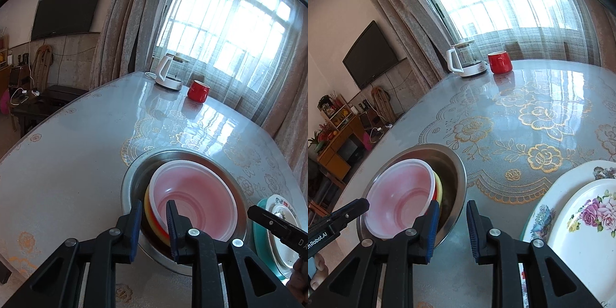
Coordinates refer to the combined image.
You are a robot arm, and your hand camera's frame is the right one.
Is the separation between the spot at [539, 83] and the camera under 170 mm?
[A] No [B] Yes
[A] No
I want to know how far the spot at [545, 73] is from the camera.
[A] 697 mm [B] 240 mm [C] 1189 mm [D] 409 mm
[D] 409 mm
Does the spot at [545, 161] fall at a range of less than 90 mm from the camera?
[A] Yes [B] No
[B] No
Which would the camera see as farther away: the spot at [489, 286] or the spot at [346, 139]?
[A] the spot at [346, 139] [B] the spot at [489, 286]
[A] the spot at [346, 139]
